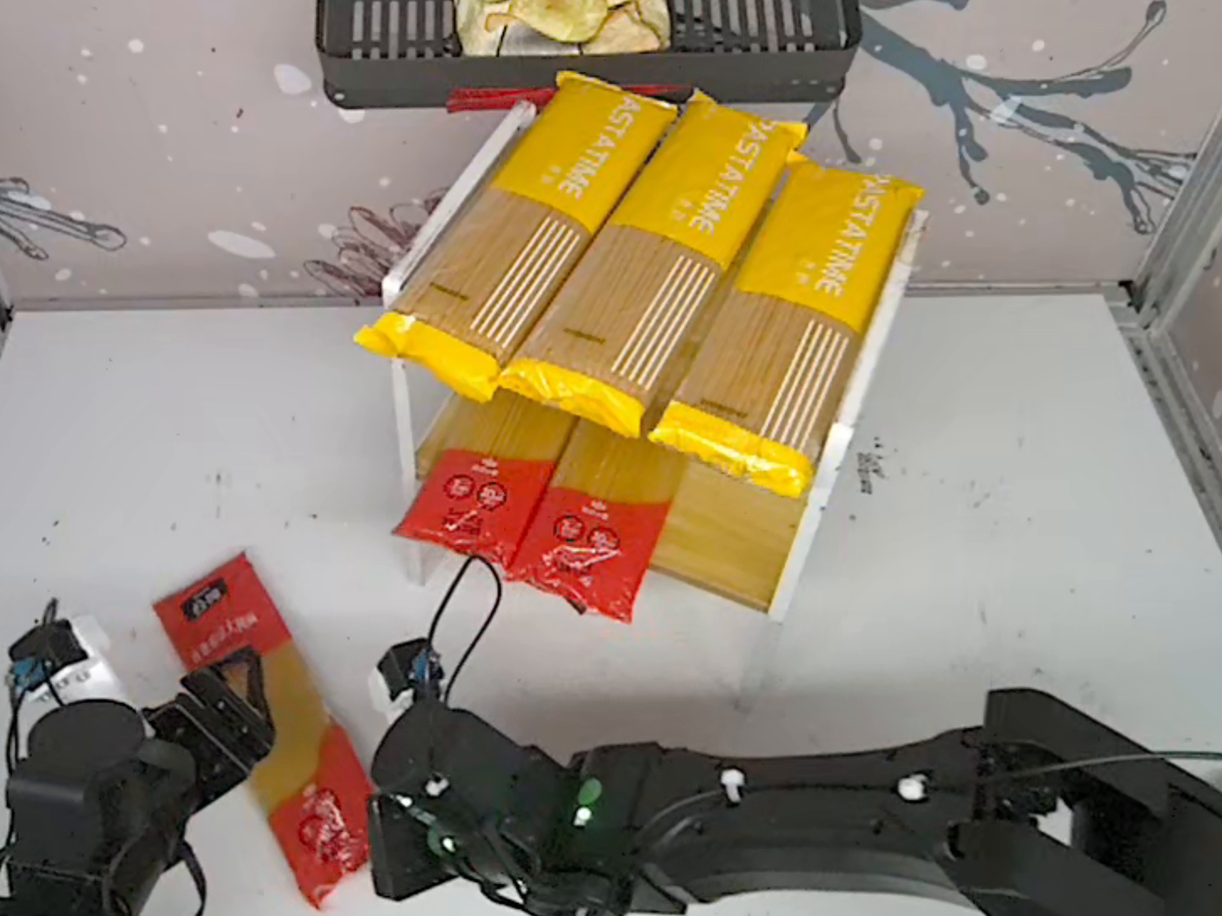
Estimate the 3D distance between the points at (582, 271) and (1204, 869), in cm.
45.0
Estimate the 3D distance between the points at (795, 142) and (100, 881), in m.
0.635
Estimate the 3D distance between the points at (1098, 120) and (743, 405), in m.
0.650
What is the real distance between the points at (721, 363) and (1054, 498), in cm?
53.3
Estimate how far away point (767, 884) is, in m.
0.575
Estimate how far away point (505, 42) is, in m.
0.895
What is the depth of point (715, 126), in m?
0.851
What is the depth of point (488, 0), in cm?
89.6
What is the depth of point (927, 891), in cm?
50.5
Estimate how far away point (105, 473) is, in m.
1.110
